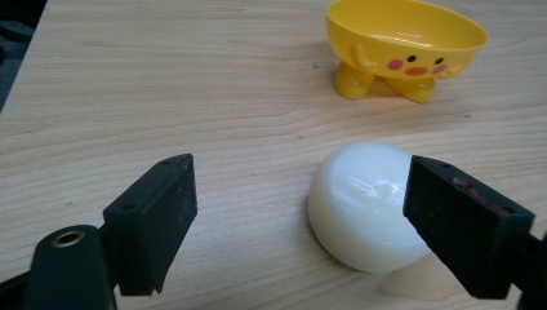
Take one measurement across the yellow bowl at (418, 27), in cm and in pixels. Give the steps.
True size ≈ 12.2 cm
Edge pixels: (329, 39), (487, 39)
Size in pixels = 487 - 329 = 158 px
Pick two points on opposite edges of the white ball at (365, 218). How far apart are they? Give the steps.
True size ≈ 6.5 cm
Edge pixels: (352, 143), (375, 272)
Size in pixels = √((375 - 352)² + (272 - 143)²) = 131 px
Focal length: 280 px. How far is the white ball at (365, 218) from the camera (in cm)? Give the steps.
Distance = focal length · true size / size in pixels = 280 · 6.5 / 131 = 13.9 cm
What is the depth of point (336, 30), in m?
0.194
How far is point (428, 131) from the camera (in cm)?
22.1
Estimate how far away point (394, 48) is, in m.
0.184
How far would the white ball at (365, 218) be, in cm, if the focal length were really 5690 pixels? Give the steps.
Distance = focal length · true size / size in pixels = 5690 · 6.5 / 131 = 282.3 cm
